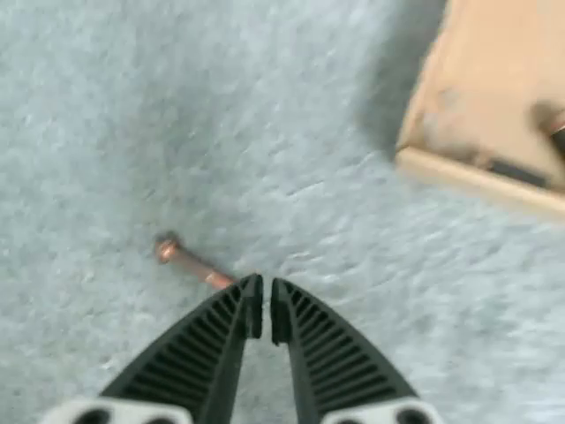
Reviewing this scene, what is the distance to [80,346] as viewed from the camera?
0.991 feet

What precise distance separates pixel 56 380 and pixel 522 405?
0.323 meters

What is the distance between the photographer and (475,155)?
0.820 feet

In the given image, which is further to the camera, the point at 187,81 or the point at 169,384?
the point at 187,81

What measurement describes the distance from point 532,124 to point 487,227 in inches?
2.68

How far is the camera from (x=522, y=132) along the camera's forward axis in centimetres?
24.5

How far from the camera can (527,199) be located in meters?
0.199

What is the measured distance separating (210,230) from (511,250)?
198 mm

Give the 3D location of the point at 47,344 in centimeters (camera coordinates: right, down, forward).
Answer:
(-19.1, 10.3, 30.9)

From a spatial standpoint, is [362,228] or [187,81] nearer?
[362,228]

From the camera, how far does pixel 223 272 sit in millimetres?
282

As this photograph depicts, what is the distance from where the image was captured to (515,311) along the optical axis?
240mm

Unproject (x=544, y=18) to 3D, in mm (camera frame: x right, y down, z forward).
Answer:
(156, -120, 247)

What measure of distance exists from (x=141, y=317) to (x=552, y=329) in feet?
0.887

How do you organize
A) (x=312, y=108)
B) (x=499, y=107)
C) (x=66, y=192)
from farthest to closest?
(x=66, y=192) → (x=312, y=108) → (x=499, y=107)

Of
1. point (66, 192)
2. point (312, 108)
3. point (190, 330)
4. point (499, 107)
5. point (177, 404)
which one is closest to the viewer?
point (177, 404)

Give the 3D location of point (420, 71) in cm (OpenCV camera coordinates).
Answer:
(8.4, -9.2, 26.3)

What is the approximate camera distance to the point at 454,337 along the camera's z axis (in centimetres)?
24.6

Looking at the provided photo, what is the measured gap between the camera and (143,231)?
0.299 meters

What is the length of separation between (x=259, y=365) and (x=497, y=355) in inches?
5.91

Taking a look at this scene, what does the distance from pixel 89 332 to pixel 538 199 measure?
30.9cm

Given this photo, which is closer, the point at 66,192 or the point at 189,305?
the point at 189,305

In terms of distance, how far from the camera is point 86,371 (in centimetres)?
29.9
